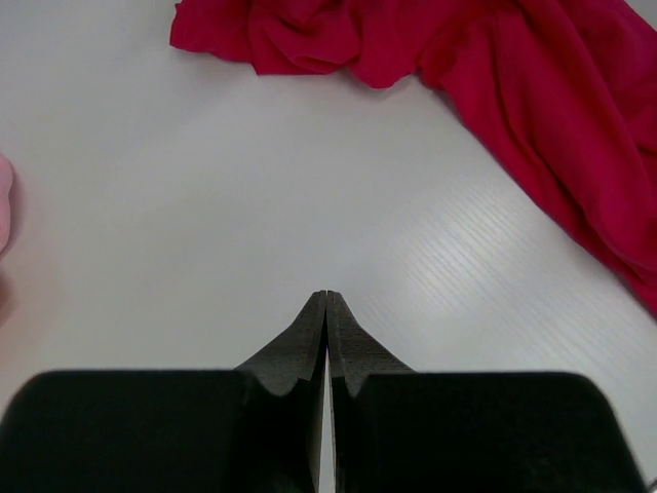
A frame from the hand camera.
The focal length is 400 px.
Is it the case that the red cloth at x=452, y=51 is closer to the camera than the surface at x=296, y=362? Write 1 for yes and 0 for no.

0

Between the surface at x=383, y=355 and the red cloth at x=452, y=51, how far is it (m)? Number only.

0.297

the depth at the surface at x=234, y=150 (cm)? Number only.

34.4

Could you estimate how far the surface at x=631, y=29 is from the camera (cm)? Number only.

28.1

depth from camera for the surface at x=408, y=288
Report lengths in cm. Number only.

30.9

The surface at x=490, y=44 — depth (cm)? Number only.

30.4

